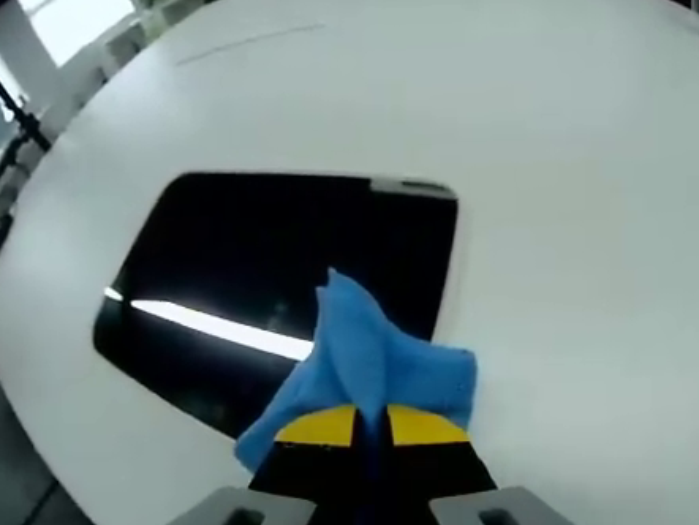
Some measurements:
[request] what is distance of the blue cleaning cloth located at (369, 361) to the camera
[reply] 11.7 cm
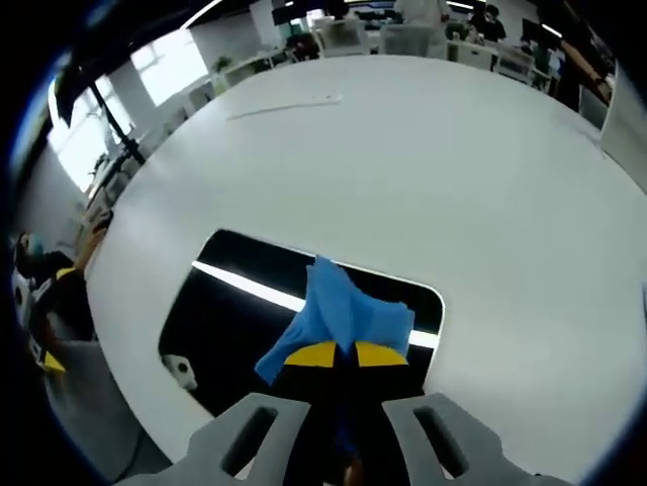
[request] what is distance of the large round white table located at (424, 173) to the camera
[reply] 19.8 cm
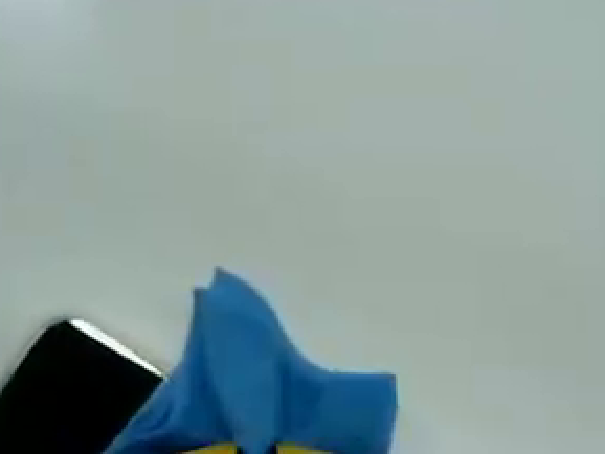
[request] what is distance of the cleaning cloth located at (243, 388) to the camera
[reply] 11.3 cm
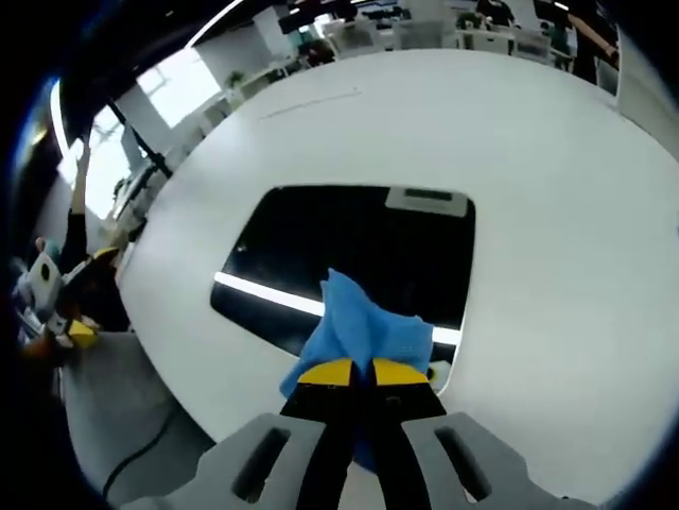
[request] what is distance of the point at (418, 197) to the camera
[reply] 18.0 cm
